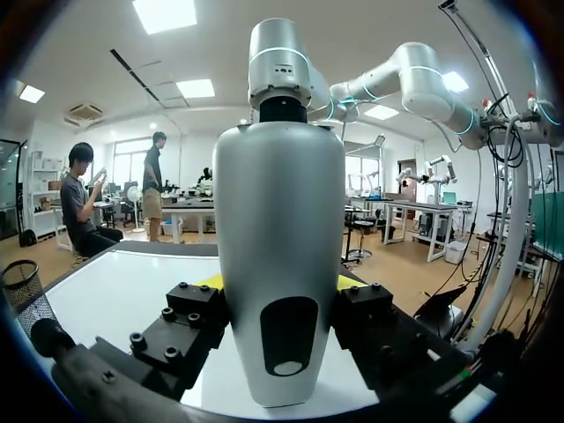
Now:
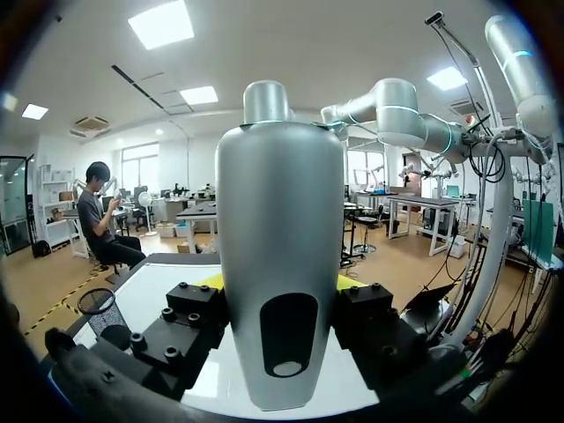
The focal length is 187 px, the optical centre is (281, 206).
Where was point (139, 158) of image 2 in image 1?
[131, 152]
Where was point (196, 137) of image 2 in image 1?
[190, 133]
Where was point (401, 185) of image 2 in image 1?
[396, 192]
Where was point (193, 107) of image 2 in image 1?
[189, 101]
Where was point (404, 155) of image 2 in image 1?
[400, 162]
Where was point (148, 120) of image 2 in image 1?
[143, 112]
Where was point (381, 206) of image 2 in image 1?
[378, 210]
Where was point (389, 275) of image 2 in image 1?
[386, 280]
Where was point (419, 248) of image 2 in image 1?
[417, 254]
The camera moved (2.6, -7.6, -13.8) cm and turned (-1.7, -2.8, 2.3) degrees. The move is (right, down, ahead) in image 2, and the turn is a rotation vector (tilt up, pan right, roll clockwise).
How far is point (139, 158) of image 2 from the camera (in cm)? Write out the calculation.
Same point in image 1: (131, 152)
Lens distortion: too large to triangulate
Depth by eye ~ 447.0 cm
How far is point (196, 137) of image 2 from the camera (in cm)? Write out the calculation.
Same point in image 1: (190, 133)
Lens distortion: too large to triangulate
Depth by eye ~ 467.7 cm
